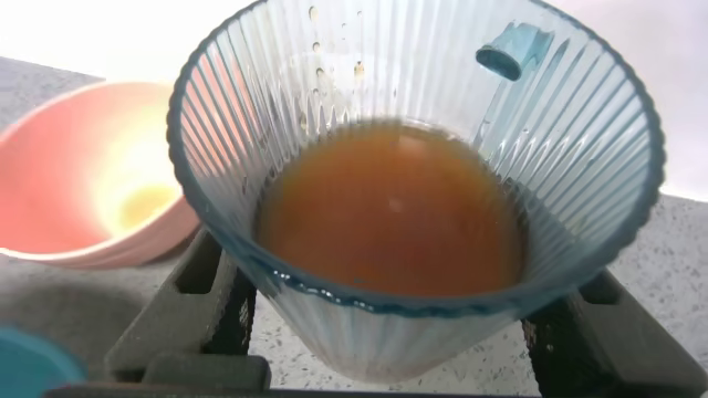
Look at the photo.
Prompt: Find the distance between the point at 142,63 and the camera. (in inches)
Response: The camera is 14.0 inches from the point at 142,63.

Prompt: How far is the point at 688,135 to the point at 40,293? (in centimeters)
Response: 46.7 centimeters or so.

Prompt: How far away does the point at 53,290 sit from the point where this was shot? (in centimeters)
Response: Its depth is about 25.5 centimeters.

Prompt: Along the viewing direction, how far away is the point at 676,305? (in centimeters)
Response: 24.0 centimeters.

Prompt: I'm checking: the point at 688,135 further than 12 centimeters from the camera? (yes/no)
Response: Yes

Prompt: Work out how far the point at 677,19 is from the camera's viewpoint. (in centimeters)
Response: Maybe 19.7 centimeters.

